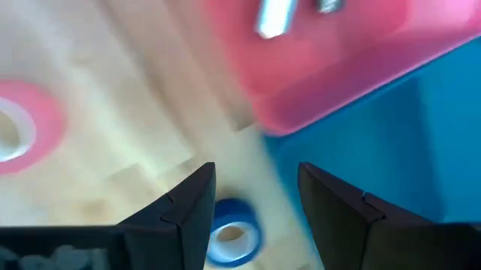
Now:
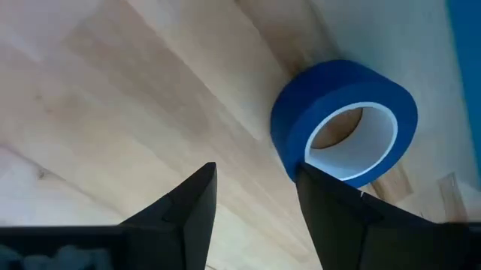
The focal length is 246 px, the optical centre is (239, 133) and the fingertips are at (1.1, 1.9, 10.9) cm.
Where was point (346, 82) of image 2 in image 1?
[236, 212]
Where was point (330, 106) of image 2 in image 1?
[227, 222]
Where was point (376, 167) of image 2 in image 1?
[244, 257]
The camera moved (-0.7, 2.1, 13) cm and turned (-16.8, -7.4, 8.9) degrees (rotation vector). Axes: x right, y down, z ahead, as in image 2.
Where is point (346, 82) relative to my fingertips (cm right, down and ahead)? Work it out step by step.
Same point in image 1: (236, 212)
Lens distortion: small
With the camera's turn undone = (236, 212) rotated by (16.8, 7.4, -8.9) degrees = (274, 135)
Shift in x = 274 - 346 = -72 px
Pixels from centre = 274 - 239 = 35 px
Depth = (focal length * move right - pixels from centre * move ahead) / shift = (246 * (-0.7) - 35 * 13) / (-72) = (-172.2 - 455) / (-72) = -627.2 / (-72) = 8.7 cm
Right of the camera = (x - centre x) * depth / focal length = (346 - 239) * 8.7 / 246 = 3.8 cm
Down from the camera = (y - centre y) * depth / focal length = (82 - 133) * 8.7 / 246 = -1.8 cm
From the fingertips = (right, down, depth) - fingertips = (3.8, -1.8, 8.7) - (1.1, 1.9, 10.9) = (2.7, -3.7, -2.2) cm
If I closed now, would that point be between the fingertips? no
